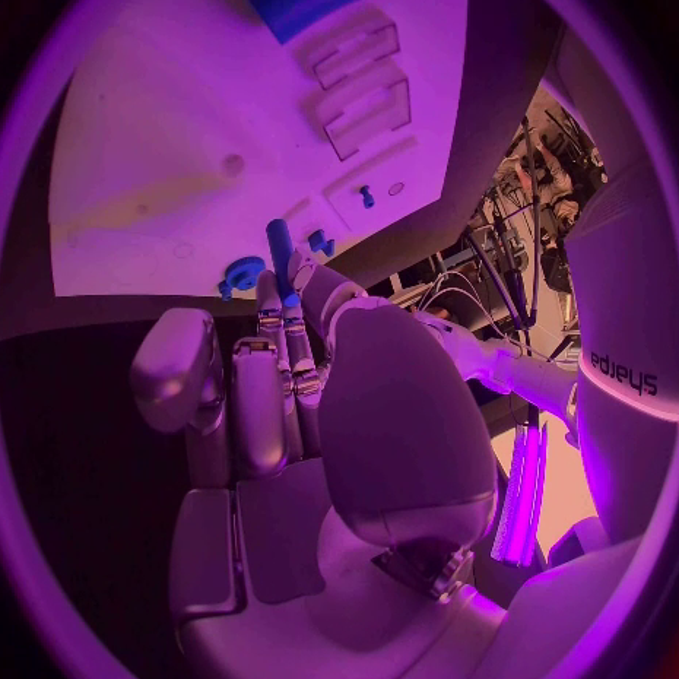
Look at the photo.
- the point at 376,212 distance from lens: 267 millimetres.
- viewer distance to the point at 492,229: 664 millimetres.
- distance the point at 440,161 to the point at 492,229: 749 millimetres.
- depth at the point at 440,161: 197 millimetres.
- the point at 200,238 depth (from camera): 167 millimetres.
